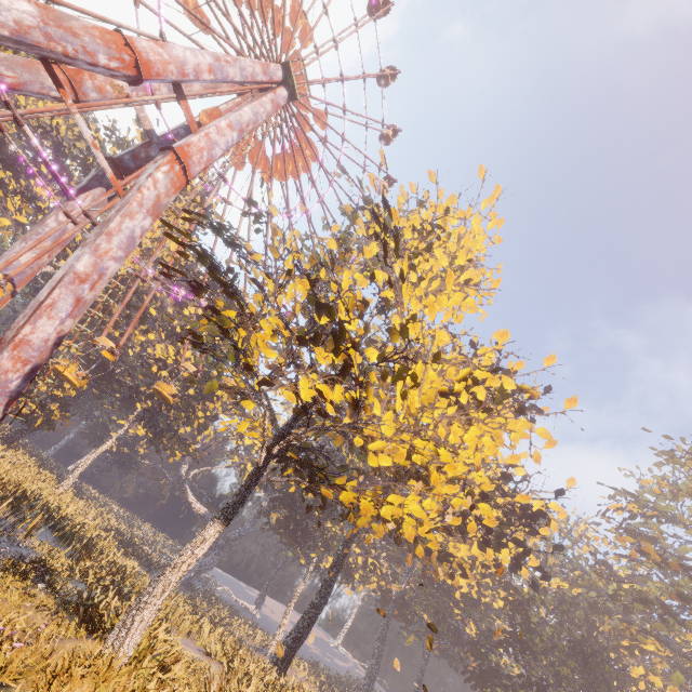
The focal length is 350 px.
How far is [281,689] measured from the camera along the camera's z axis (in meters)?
16.1

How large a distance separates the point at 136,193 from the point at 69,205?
636cm

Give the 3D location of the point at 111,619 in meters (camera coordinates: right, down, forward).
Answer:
(-6.60, 7.70, 9.76)

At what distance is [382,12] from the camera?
33438mm

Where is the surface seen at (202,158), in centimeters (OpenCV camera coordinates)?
(-752, -984, 1816)

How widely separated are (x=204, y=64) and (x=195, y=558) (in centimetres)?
2193

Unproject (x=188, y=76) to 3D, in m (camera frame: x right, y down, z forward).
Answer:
(-7.75, -13.29, 17.05)

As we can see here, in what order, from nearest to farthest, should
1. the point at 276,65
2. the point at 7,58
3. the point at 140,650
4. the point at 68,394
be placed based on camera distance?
the point at 140,650 < the point at 7,58 < the point at 276,65 < the point at 68,394

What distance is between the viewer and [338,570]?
953 inches

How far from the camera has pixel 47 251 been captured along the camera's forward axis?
15266 millimetres

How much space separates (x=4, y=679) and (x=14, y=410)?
33.6 meters

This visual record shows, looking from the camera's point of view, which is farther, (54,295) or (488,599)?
(488,599)

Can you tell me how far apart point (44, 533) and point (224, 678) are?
13882 millimetres

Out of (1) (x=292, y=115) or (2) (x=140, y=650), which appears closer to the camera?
(2) (x=140, y=650)

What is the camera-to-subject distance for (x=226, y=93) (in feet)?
76.5

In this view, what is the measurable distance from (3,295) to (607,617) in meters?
64.0

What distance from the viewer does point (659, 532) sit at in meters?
38.7

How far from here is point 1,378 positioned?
1211cm

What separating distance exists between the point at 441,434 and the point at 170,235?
8706mm

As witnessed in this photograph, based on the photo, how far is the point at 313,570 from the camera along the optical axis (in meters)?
47.8

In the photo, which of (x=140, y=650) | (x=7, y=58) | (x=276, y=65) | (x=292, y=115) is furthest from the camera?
(x=292, y=115)

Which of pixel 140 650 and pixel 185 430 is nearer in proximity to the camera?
pixel 140 650

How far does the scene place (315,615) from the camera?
2209 cm
